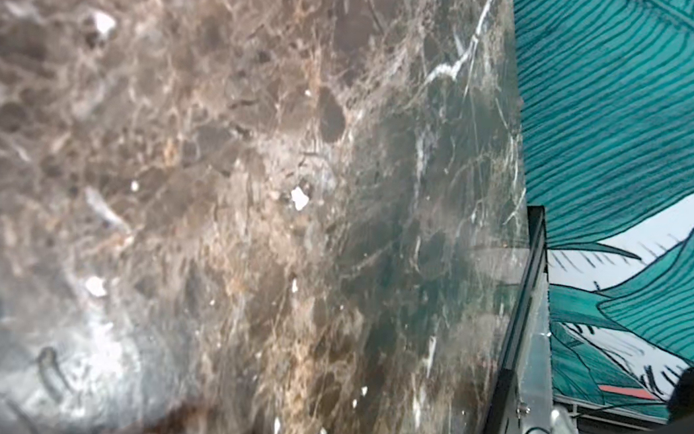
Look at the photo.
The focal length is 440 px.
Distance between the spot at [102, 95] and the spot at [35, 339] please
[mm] 42 millimetres
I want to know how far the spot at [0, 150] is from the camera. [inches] 2.4 inches
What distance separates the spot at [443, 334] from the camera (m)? 0.248 metres
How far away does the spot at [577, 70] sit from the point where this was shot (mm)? 452 millimetres
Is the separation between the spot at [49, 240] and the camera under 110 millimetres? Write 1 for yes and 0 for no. 1
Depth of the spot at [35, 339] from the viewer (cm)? 6.5 centimetres
